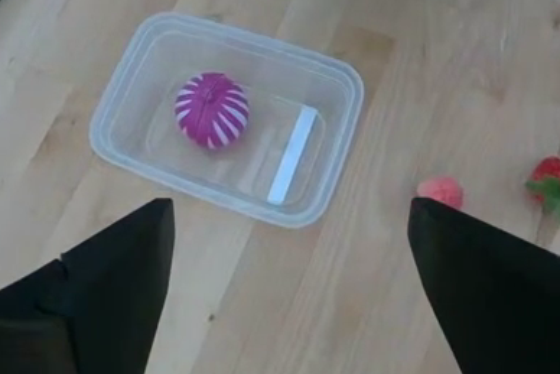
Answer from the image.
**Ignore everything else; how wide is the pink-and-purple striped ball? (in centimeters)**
5.5 centimeters, roughly.

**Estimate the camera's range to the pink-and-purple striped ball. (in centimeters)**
I'd estimate 32.9 centimeters.

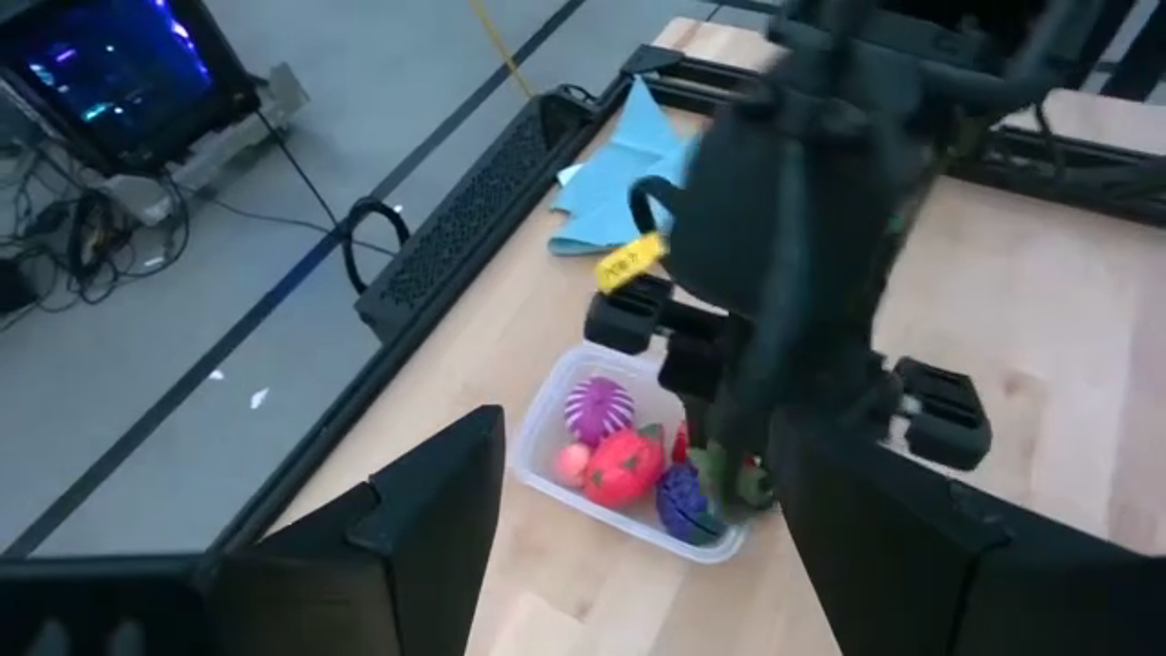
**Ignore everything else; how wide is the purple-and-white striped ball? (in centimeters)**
5.3 centimeters, roughly.

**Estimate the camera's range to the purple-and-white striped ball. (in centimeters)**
I'd estimate 44.8 centimeters.

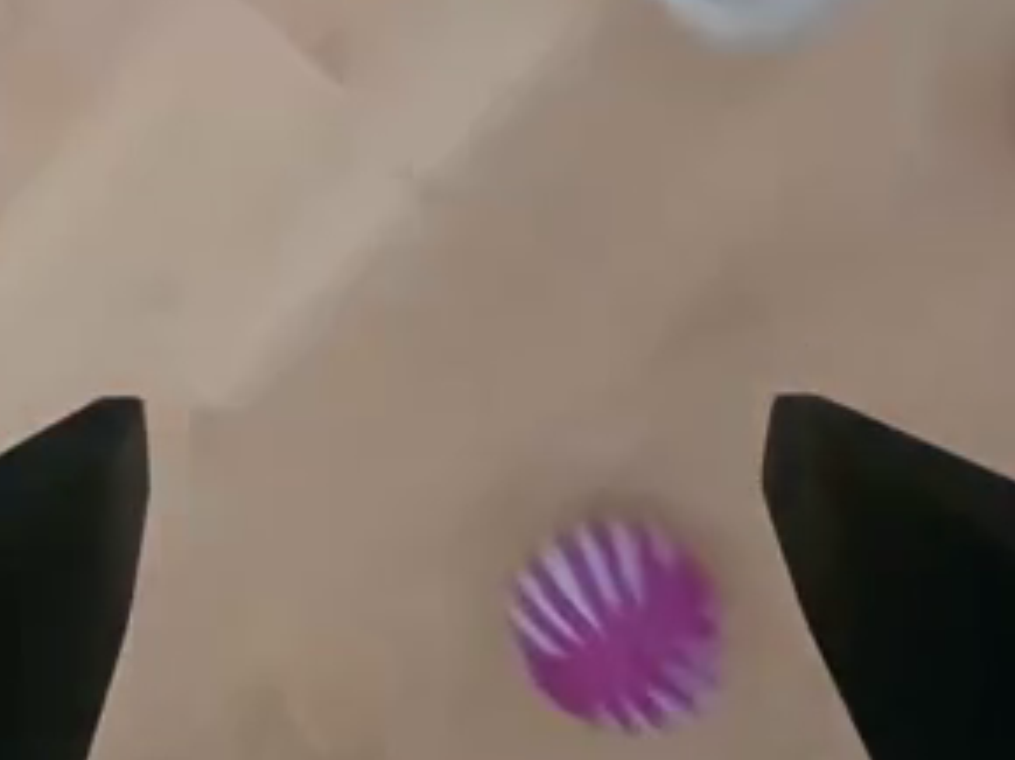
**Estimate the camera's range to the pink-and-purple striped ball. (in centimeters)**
I'd estimate 31.0 centimeters.

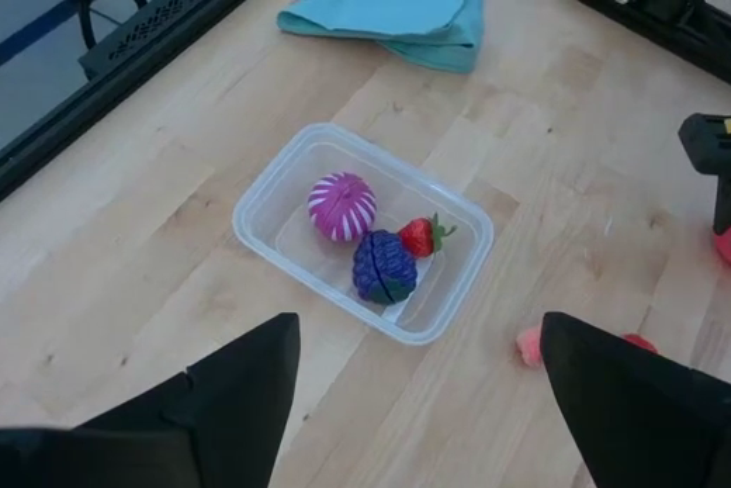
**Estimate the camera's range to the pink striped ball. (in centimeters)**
I'd estimate 35.0 centimeters.

